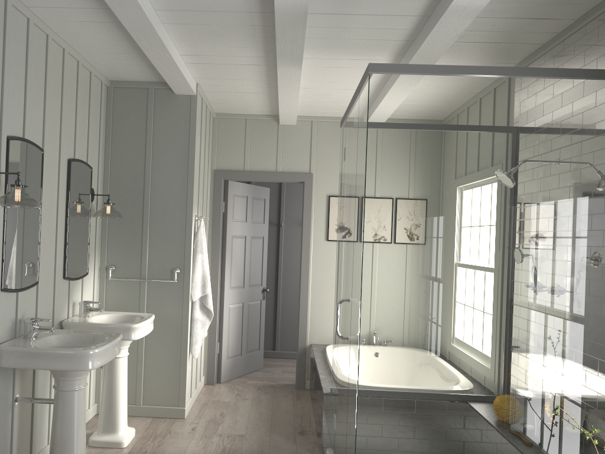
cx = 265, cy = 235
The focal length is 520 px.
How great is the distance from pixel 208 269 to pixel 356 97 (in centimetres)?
219

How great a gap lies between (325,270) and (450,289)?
114 inches

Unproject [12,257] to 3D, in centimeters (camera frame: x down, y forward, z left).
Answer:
(12, 290, 141)

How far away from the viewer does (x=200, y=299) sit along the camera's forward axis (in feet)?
14.8

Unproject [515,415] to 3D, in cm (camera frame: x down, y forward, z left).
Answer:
(83, 242, -115)

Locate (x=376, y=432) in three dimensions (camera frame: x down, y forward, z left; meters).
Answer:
(0.92, 2.44, -0.51)

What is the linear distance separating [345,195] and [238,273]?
2.61 metres

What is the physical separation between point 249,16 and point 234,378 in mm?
3834

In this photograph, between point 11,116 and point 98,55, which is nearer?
point 11,116

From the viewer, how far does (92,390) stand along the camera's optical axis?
4245 mm

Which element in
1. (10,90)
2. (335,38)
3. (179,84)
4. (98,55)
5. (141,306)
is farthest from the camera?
(141,306)

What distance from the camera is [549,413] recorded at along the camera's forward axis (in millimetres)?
2409

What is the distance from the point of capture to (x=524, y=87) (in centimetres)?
242

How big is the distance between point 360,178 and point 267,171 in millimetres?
2796

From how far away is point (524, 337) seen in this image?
2415 mm

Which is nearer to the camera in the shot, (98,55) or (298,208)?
(98,55)

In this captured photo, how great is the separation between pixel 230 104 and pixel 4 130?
2.56 m

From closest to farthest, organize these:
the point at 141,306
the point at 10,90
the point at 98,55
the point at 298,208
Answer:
the point at 10,90, the point at 98,55, the point at 141,306, the point at 298,208

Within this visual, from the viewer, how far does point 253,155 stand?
535cm

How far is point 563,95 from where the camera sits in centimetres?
241

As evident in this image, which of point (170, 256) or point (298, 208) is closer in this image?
point (170, 256)

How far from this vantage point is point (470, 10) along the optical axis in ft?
8.43

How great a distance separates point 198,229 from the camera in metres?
4.46
